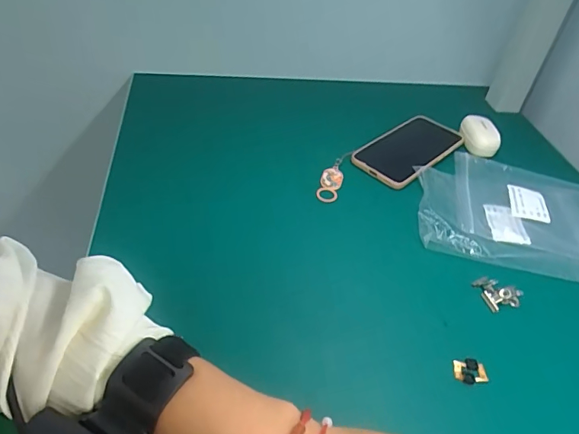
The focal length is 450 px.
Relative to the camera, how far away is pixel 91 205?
82.7 cm

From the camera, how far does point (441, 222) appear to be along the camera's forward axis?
1.590 ft

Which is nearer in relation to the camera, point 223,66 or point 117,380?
point 117,380

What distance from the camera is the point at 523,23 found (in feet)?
2.13

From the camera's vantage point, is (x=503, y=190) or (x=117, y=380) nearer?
(x=117, y=380)

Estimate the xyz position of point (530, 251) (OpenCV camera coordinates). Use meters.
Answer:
(0.253, 0.036, 0.472)

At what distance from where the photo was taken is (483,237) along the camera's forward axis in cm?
47.7

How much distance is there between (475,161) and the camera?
0.58 metres

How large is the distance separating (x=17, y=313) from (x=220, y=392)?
124 mm

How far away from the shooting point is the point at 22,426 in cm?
23.9

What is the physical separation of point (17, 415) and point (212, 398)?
106 mm

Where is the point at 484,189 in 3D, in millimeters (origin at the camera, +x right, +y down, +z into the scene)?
(235, -33, 541)

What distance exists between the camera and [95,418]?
240 millimetres

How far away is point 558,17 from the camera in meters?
0.63

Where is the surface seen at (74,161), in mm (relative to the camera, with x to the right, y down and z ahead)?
(-364, -95, 762)

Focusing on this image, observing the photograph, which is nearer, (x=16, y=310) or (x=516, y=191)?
(x=16, y=310)

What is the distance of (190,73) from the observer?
65.7 centimetres

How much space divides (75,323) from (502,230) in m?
0.43

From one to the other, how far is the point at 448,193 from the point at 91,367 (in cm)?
42.7

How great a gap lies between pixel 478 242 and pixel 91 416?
1.274 feet

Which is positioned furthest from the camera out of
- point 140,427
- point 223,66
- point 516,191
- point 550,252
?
point 223,66

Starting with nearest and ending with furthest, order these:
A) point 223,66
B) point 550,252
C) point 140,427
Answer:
point 140,427
point 550,252
point 223,66

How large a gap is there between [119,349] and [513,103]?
69.4 centimetres
